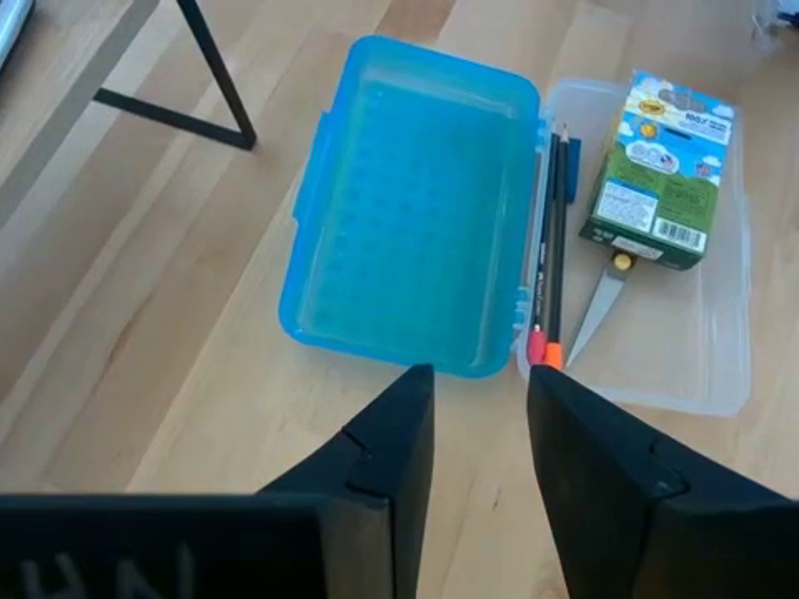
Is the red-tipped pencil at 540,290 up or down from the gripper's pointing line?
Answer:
down
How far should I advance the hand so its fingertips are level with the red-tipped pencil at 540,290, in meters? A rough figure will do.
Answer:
0.23 m
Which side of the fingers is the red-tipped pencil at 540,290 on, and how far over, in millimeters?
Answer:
right by 58 mm
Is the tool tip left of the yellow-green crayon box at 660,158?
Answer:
yep
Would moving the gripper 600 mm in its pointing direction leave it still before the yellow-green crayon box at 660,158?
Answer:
nope
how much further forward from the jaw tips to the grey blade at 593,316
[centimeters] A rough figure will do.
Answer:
23 cm
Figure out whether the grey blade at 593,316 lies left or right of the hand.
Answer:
right
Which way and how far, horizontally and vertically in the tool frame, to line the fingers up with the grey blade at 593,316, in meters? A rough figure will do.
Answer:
right by 0.09 m, down by 0.07 m
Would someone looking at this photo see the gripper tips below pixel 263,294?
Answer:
yep
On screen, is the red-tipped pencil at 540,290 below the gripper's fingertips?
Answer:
nope
